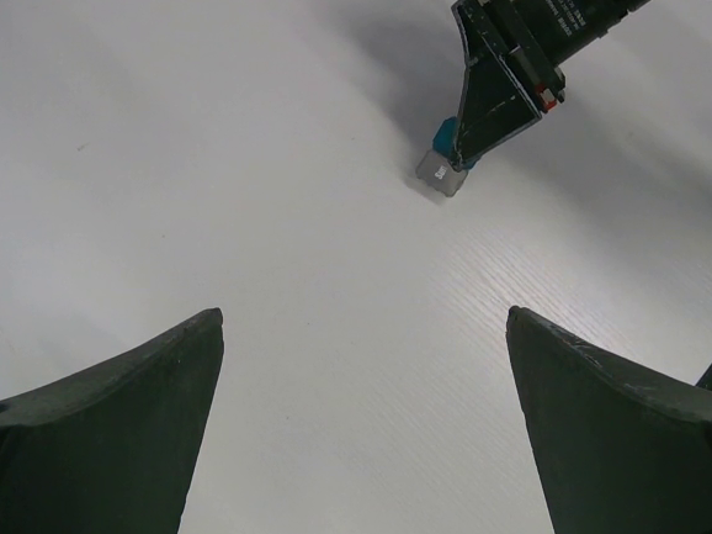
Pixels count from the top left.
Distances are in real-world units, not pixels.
direct distance the spot at (216, 296)–the spot at (697, 206):
43.3 centimeters
the spot at (324, 379) observed depth:
39.1 centimeters
distance from the spot at (36, 513) to the spot at (324, 379):
32.7 centimeters
